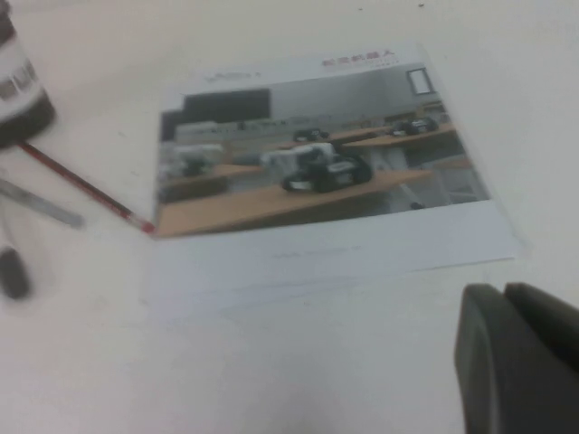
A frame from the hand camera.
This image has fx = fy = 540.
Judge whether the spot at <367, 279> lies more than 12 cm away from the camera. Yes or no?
Yes.
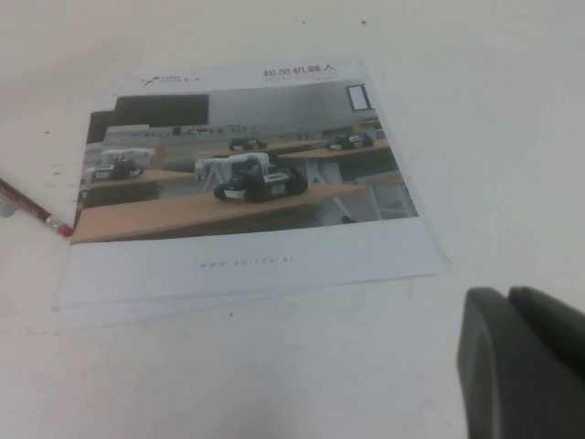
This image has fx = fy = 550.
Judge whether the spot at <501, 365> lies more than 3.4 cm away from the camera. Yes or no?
Yes.
